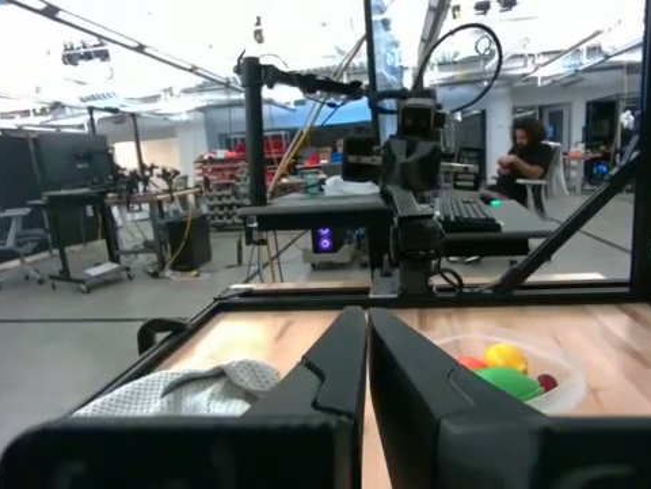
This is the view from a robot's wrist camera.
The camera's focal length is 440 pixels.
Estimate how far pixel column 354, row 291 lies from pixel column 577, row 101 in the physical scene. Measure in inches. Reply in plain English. The vector from pixel column 577, row 101 to pixel column 354, row 291 has a length of 190.4 inches.
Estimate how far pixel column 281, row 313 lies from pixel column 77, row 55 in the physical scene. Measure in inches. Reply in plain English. The vector from pixel column 77, row 55 to pixel column 281, row 313 has a length of 212.3 inches.
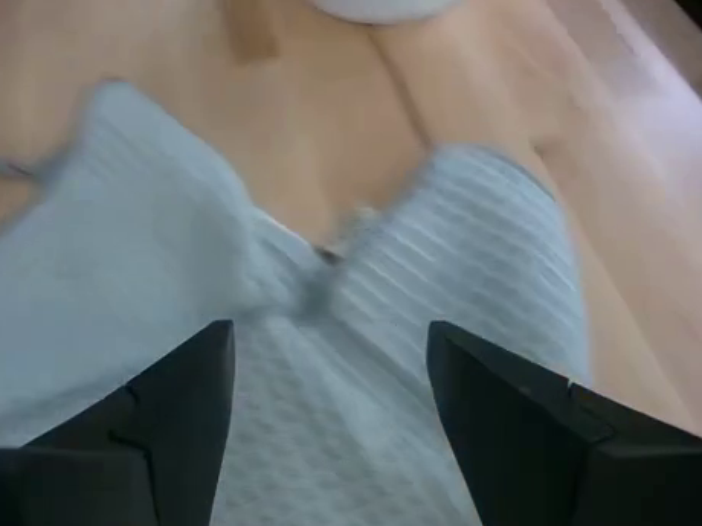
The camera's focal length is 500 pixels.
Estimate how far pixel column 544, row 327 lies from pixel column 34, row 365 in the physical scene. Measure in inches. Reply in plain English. The vector from pixel column 34, row 365 to pixel column 544, row 327 has a length of 6.5 inches.
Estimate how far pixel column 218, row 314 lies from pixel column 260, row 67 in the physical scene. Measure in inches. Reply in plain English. The vector from pixel column 260, row 67 to pixel column 218, row 314 has a length of 5.6 inches.
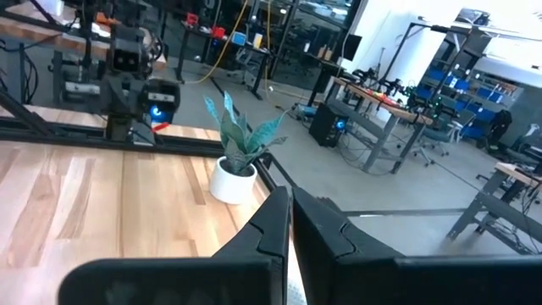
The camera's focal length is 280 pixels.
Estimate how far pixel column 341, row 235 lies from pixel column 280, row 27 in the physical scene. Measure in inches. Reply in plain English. The vector from pixel column 280, row 27 to pixel column 341, row 235 has a length of 209.1 inches.
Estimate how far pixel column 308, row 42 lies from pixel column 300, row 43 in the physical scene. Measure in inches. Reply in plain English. The vector from pixel column 300, row 43 to pixel column 308, row 42 has a length of 7.2 inches.
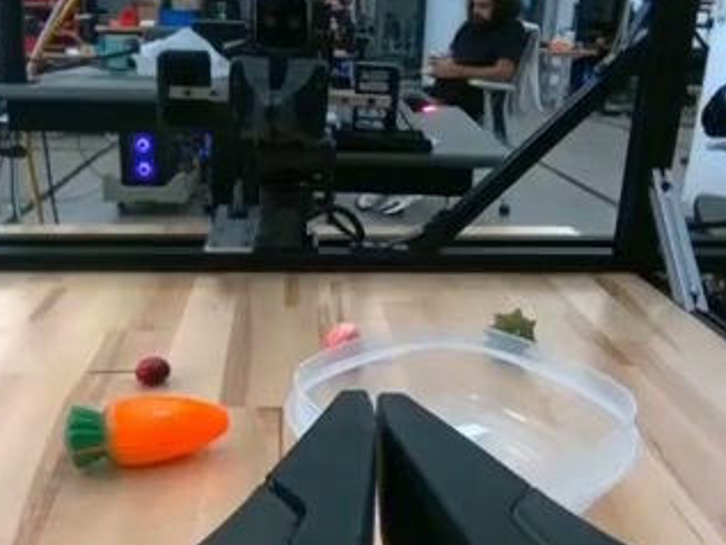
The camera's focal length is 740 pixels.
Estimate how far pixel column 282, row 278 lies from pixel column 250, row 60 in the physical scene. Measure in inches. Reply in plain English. The vector from pixel column 250, row 60 to pixel column 282, row 278 has a length of 10.1 inches.
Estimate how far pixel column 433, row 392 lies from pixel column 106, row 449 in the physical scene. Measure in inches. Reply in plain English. The vector from pixel column 106, row 449 to pixel column 433, row 392 has a length of 8.7 inches.
